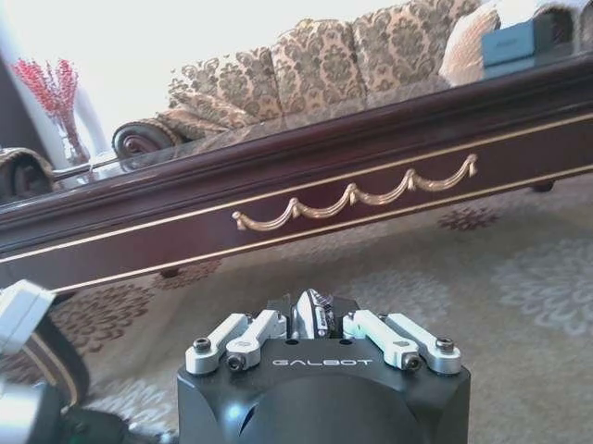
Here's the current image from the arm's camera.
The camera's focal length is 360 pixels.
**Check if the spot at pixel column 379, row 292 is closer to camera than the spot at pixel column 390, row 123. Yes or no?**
No

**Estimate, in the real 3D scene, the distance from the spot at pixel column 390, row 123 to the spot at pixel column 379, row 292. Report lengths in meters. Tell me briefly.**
0.55 m

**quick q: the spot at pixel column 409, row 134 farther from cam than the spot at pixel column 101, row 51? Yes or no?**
No

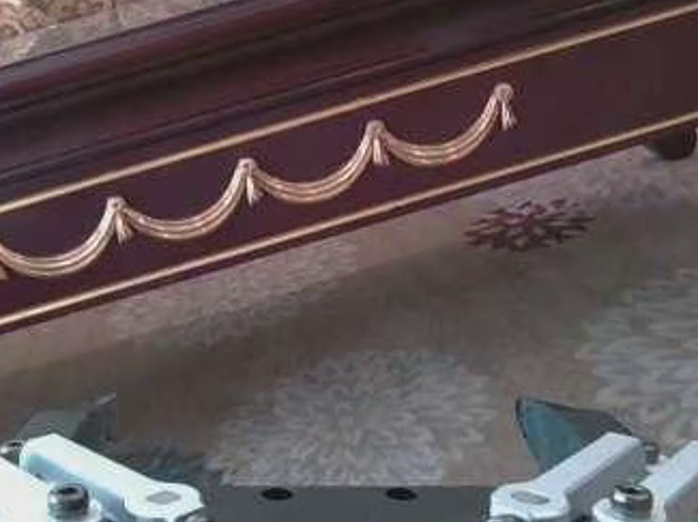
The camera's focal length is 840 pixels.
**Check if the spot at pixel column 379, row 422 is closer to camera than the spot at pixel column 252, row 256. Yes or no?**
No

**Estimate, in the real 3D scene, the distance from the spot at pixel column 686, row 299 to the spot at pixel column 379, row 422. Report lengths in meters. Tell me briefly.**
0.42 m

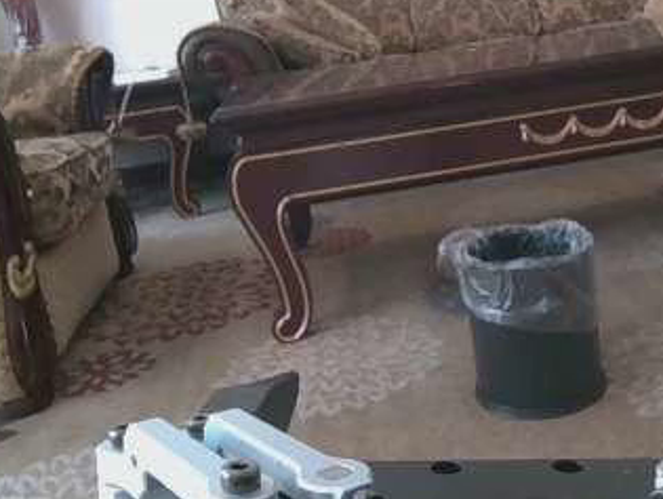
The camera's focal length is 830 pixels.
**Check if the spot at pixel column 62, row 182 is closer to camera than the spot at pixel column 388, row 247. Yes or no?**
Yes

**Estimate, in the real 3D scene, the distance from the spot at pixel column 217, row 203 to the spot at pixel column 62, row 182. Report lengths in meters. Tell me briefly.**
1.35 m

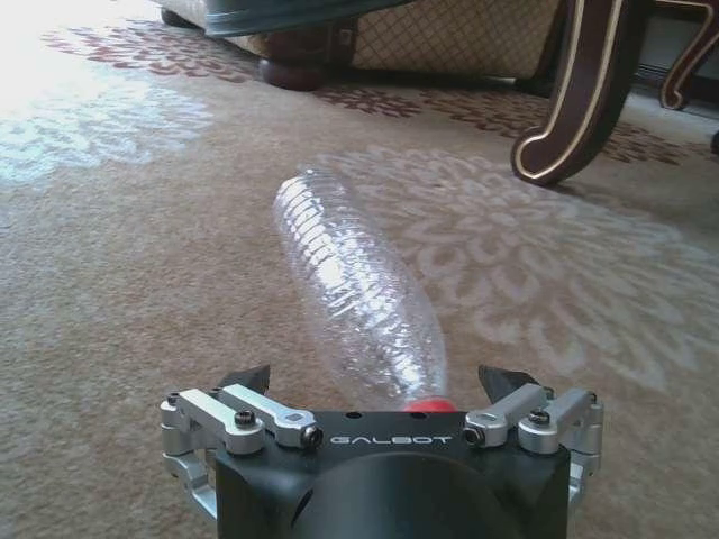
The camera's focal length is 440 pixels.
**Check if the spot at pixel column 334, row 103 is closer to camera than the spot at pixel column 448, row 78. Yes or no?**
Yes

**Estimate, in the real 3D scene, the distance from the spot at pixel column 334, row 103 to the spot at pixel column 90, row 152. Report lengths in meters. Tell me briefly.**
0.45 m

